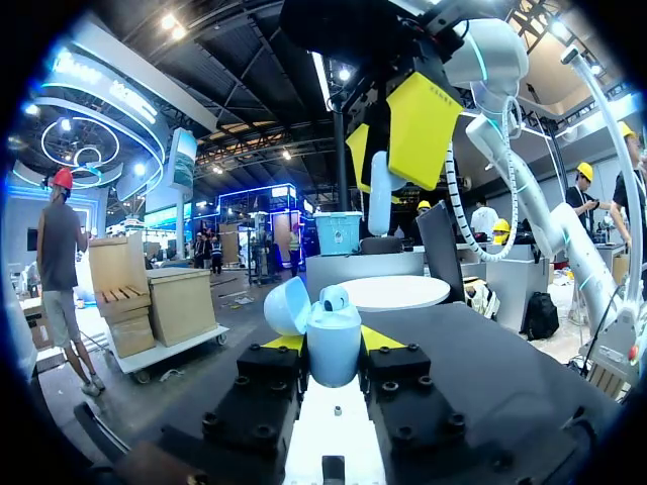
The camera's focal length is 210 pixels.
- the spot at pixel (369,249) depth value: 149.6 cm
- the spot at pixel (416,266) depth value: 149.2 cm
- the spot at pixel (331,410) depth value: 23.1 cm
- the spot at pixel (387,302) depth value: 82.9 cm
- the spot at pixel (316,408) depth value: 23.4 cm
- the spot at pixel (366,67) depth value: 9.5 cm
